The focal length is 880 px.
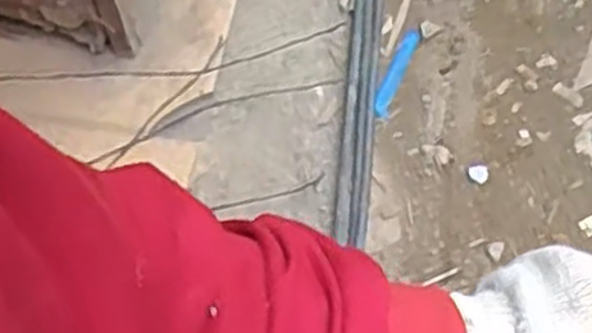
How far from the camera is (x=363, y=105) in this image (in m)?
0.75

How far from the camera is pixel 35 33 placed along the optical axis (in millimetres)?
743

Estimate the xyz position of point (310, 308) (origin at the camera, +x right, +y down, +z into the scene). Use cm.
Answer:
(0.7, 6.1, 38.4)

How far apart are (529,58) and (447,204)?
16.8cm

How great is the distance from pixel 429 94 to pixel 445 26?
78mm

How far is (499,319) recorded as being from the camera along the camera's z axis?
0.43 m

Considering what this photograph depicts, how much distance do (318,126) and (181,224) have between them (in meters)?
0.38

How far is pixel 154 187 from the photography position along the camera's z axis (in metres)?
0.38

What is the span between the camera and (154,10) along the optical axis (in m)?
0.75

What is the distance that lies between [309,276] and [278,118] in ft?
1.16

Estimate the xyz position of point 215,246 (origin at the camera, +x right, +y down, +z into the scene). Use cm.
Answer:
(-3.3, 3.3, 37.2)

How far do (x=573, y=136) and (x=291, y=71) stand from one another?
25.2 centimetres

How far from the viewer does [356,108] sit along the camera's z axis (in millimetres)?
742

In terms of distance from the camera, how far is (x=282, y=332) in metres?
0.38

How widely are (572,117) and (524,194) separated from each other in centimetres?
9.1

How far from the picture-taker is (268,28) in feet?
2.49

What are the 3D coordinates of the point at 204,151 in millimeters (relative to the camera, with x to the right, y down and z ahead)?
(-71, -12, 701)

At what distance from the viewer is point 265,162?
2.340 ft
